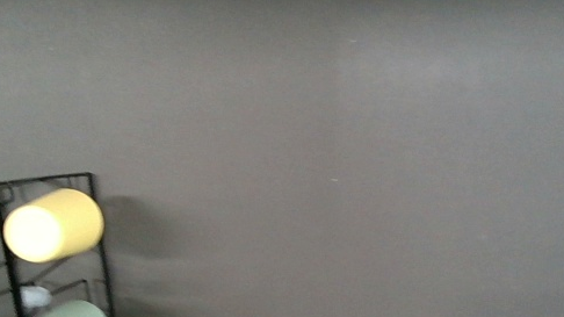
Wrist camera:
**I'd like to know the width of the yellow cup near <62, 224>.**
Approx. 68 millimetres.

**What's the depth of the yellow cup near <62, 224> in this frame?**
Approx. 458 millimetres.

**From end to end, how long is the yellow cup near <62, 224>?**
Approx. 111 millimetres.

